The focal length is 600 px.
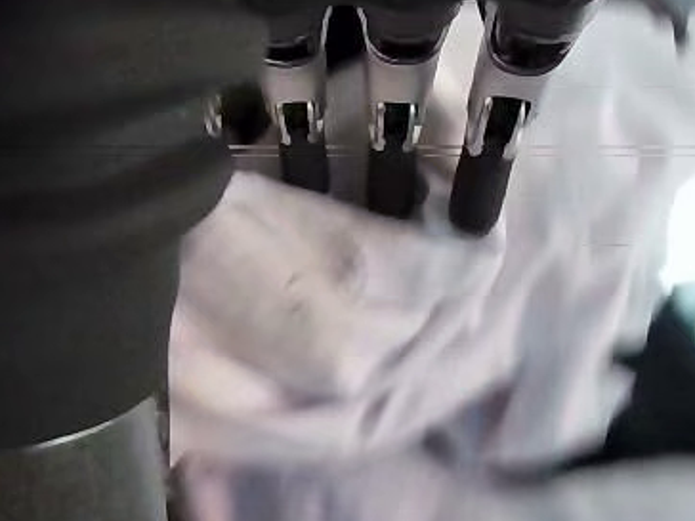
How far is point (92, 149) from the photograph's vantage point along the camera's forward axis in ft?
0.174

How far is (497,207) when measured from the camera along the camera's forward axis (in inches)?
5.95

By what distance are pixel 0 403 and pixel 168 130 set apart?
3.4cm

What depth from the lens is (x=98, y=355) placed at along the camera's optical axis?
64 mm

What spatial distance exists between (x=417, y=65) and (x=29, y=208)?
9.8 centimetres

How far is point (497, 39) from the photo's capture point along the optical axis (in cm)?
12.5

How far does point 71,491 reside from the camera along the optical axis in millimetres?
68

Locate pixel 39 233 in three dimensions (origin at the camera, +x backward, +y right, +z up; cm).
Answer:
(-5.3, -2.8, 0.2)

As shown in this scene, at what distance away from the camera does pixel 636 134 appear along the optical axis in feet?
0.563

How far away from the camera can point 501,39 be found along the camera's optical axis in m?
0.123

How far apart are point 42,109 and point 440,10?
8.9 cm

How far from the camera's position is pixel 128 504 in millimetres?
73

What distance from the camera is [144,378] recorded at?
0.229 feet

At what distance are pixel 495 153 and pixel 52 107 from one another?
4.22 inches

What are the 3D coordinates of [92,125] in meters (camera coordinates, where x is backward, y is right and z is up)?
(-0.052, -0.022, 0.011)

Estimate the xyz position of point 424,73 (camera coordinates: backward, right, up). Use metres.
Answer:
(-0.137, 0.016, 0.039)

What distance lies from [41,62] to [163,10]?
1.1cm

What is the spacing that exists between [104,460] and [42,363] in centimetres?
1.6
